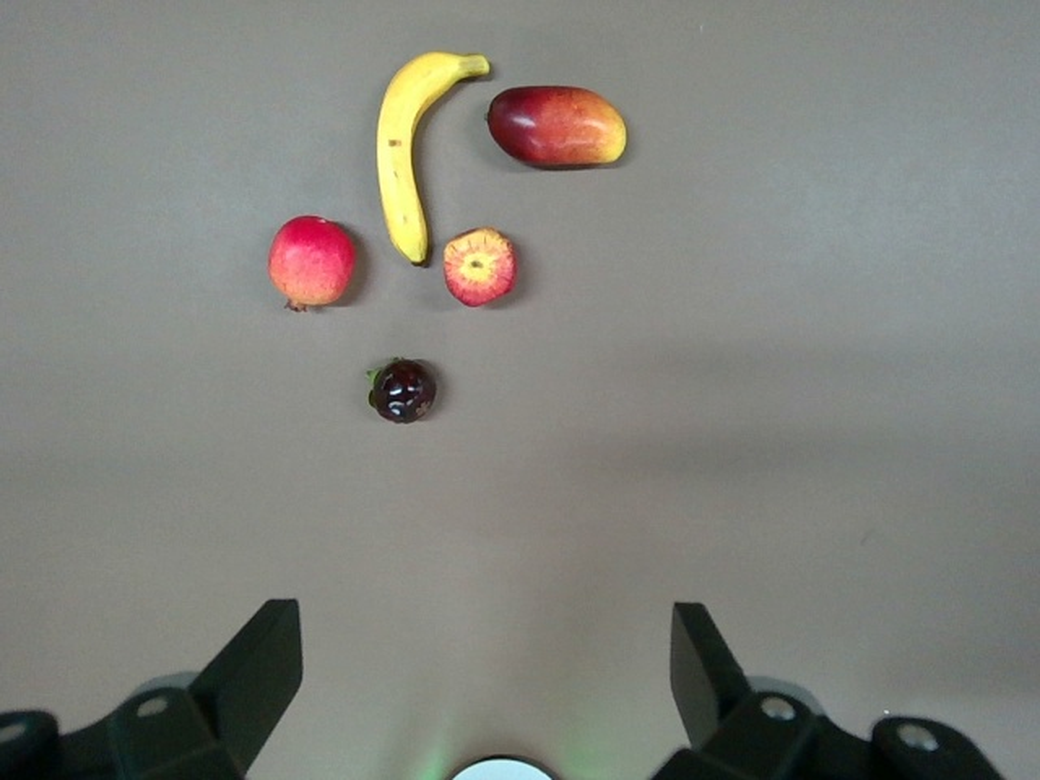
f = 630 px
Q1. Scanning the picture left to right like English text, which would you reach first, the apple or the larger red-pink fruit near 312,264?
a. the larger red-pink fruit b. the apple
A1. a.

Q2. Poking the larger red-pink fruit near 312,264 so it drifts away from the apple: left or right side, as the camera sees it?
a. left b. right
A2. b.

